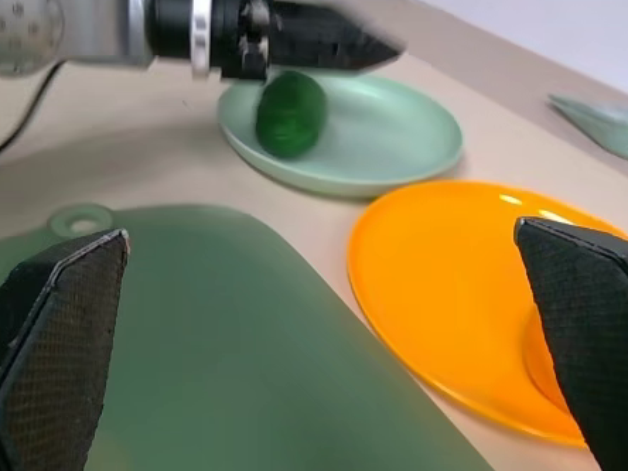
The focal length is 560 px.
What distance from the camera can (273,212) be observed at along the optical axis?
1.197ft

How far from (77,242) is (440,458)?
0.21 metres

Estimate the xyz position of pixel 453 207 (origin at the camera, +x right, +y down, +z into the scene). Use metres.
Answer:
(0.094, -0.020, 0.386)

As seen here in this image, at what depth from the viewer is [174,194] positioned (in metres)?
0.36

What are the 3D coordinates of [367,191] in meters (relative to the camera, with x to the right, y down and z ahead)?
(0.036, -0.030, 0.383)

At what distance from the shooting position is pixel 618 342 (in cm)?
7.6

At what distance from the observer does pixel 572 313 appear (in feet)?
0.29

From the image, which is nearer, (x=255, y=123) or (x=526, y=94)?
(x=255, y=123)

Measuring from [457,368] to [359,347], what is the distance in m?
0.05

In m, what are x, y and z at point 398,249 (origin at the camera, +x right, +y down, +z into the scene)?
(0.051, 0.008, 0.351)

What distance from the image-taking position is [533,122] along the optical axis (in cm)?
55.1

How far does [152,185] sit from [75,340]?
1.007 ft

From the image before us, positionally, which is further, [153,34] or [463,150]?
[463,150]

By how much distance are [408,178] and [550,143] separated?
20.3cm

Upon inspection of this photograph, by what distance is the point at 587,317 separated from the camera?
8.3 cm

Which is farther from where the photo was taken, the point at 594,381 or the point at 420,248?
the point at 420,248

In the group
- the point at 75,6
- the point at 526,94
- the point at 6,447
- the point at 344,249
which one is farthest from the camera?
the point at 526,94

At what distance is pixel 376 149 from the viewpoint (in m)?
0.45

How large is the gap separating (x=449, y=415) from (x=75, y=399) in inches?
8.61

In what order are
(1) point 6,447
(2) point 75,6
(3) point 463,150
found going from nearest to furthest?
1. (1) point 6,447
2. (2) point 75,6
3. (3) point 463,150

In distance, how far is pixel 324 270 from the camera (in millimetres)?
327

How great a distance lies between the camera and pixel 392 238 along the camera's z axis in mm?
357

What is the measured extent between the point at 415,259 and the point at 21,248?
0.23 meters
